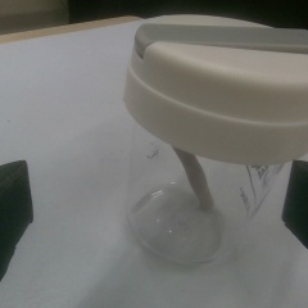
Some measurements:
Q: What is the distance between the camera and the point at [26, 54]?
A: 14.4 inches.
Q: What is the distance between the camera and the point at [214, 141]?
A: 3.8 inches.
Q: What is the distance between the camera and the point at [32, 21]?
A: 58.7 inches.
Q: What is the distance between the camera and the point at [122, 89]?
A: 12.9 inches.
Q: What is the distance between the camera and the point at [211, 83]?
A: 3.4 inches.
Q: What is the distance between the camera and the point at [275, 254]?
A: 7.2 inches.
